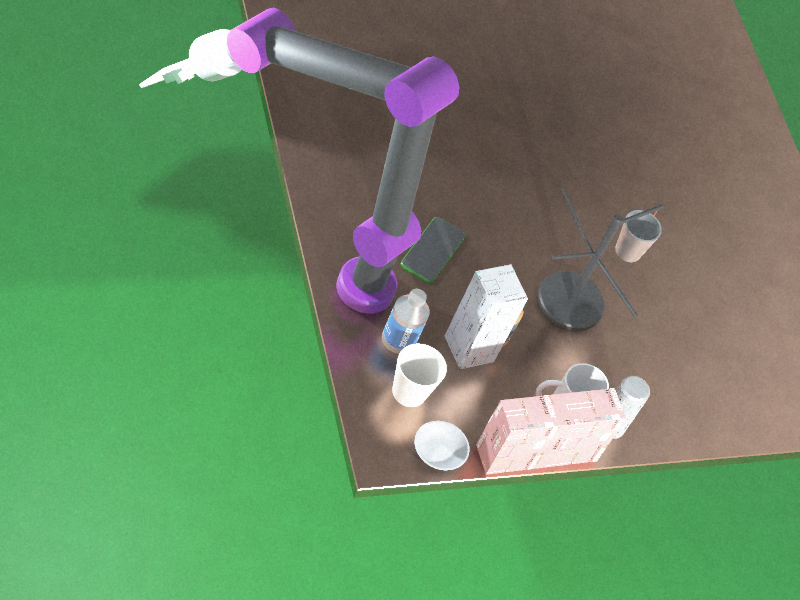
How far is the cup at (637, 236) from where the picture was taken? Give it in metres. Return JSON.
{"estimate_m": 3.14}
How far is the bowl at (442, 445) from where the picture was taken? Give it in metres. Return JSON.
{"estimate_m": 3.00}
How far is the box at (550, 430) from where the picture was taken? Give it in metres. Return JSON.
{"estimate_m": 2.91}
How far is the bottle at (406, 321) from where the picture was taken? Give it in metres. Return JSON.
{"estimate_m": 3.01}
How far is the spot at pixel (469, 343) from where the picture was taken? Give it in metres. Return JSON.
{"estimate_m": 3.05}
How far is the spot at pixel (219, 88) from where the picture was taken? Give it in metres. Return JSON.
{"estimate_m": 4.47}
